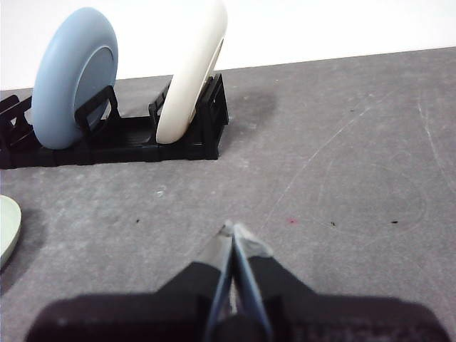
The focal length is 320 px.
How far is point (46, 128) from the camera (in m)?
0.389
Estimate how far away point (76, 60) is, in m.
0.375
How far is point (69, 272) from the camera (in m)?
0.289
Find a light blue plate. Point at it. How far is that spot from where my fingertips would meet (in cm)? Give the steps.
Where the fingertips would meet: at (233, 232), depth ≈ 13.4 cm
Light blue plate: at (78, 65), depth ≈ 38.0 cm
Ahead = object depth − fingertip depth = 38.0 − 13.4 = 24.6 cm
Right of the fingertips ≈ -18.2 cm
Down from the fingertips ≈ -14.9 cm
Total distance = √(ahead² + right² + down²) = √(24.6² + (-18.2)² + (-14.9)²) = 34.0 cm
